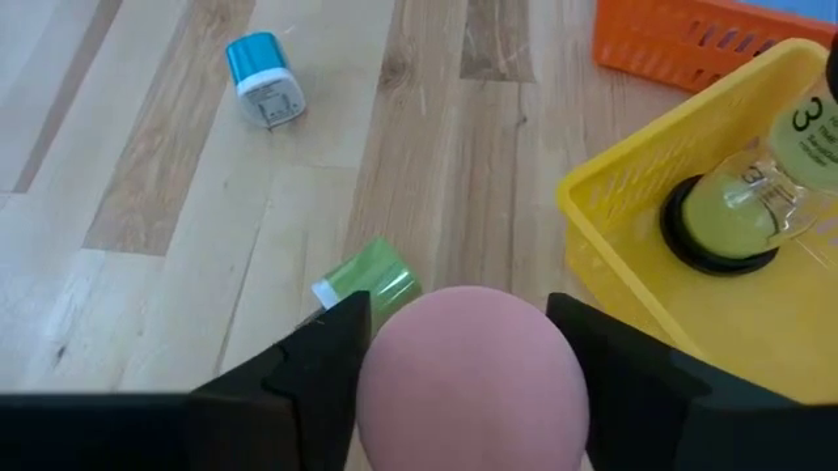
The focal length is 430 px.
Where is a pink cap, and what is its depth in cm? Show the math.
Pixel: (473, 394)
Edge pixels: (360, 378), (583, 378)
Span in pixels = 583 − 360 = 223 px
Physical span ≈ 4.2 cm
Distance = focal length × physical span / span in pixels = 430 × 4.2 / 223 = 8.1 cm
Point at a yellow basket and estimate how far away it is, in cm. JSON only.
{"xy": [752, 321], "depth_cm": 17.1}
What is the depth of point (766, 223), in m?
0.16
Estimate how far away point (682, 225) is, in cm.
17.7
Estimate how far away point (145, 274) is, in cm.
20.2
